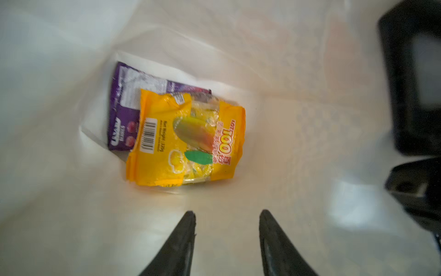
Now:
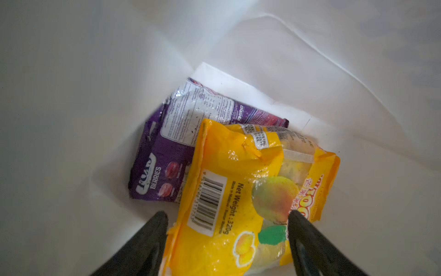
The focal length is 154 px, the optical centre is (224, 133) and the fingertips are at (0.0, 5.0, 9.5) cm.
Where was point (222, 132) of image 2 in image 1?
[154, 96]
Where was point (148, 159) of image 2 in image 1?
[115, 121]
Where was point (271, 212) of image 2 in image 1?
[194, 141]
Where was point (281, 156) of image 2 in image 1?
[189, 104]
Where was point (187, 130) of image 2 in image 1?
[137, 100]
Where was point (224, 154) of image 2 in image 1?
[154, 107]
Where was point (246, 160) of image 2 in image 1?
[170, 109]
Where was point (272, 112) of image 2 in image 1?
[198, 86]
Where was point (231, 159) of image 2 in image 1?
[159, 109]
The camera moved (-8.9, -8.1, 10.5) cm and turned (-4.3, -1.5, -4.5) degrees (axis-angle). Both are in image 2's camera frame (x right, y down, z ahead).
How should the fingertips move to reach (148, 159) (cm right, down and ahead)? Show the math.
Same point in image 1: (115, 121)
Lens distortion: small
With the camera's turn undone = (115, 121) rotated by (4.3, 1.5, 4.5) degrees = (122, 101)
Shift in y = 101 − 159 = -58 px
Pixels from centre = 101 − 133 = -32 px
Depth = (focal length × move down − pixels from centre × move ahead) ÷ shift = (154 × (-8.1) − (-32) × 10.5) ÷ (-58) = (-1247.4 − (-336)) ÷ (-58) = -911.4 ÷ (-58) = 15.7 cm
Right of the camera ≈ -7.8 cm
Down from the camera ≈ 2.5 cm
Offset = (right, down, depth) − fingertips = (-7.8, 2.5, 15.7) − (0.0, 5.0, 9.5) = (-7.8, -2.5, 6.2) cm
Between the fingers? no
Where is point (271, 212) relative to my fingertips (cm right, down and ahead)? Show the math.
Same point in image 1: (194, 141)
Lens distortion: small
With the camera's turn undone = (194, 141) rotated by (4.3, 1.5, 4.5) degrees = (198, 127)
Shift in y = 127 − 212 = -85 px
Pixels from centre = 127 − 133 = -6 px
Depth = (focal length × move down − pixels from centre × move ahead) ÷ shift = (154 × (-8.1) − (-6) × 10.5) ÷ (-85) = (-1247.4 − (-63)) ÷ (-85) = -1184.4 ÷ (-85) = 13.9 cm
Right of the camera ≈ 4.3 cm
Down from the camera ≈ 6.7 cm
Offset = (right, down, depth) − fingertips = (4.3, 6.7, 13.9) − (0.0, 5.0, 9.5) = (4.3, 1.7, 4.4) cm
Between the fingers? no
